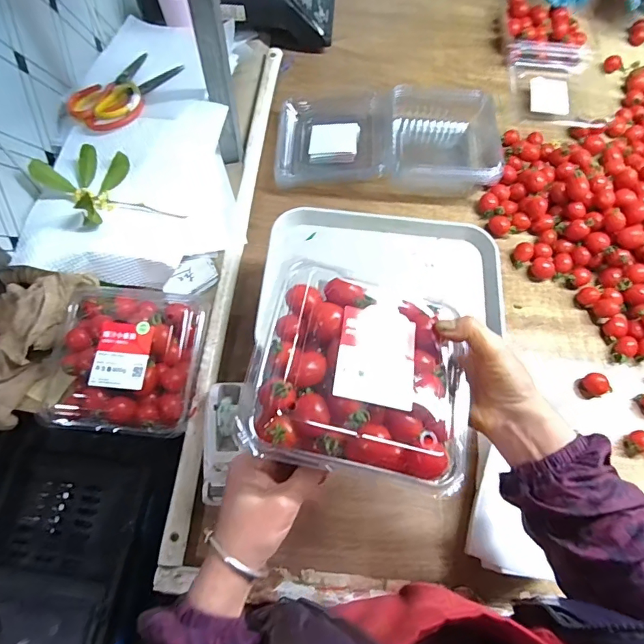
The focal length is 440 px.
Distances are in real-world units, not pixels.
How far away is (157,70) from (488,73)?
0.604 metres

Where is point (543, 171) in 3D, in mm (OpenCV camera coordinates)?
(353, -239, 703)

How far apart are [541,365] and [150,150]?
614 millimetres

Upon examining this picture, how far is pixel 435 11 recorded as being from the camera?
91.6 centimetres

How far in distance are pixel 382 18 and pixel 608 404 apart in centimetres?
81.8

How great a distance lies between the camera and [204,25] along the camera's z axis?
51.3 centimetres

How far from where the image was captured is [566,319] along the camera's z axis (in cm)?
64.9

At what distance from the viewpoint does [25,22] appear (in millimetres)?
535

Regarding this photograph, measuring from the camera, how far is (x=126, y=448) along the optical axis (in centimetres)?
61.3

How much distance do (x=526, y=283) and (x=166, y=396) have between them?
536 millimetres

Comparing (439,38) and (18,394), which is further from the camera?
(439,38)

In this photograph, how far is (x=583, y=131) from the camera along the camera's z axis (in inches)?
30.78

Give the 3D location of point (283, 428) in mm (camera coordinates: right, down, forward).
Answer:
(-28, 77, 321)

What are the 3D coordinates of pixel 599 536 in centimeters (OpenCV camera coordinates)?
(20.8, 16.1, 33.2)

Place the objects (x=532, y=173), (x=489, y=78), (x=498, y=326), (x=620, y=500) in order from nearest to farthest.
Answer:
(x=620, y=500), (x=498, y=326), (x=532, y=173), (x=489, y=78)

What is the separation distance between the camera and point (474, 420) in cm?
37.5

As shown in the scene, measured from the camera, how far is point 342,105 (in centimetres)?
74.9

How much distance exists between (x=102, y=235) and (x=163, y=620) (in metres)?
0.435

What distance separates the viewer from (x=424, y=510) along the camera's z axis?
21.18 inches

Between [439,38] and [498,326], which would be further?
[439,38]

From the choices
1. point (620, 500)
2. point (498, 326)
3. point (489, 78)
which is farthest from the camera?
point (489, 78)

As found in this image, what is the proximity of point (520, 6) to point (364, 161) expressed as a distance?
1.636 feet

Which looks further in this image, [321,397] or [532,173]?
[532,173]
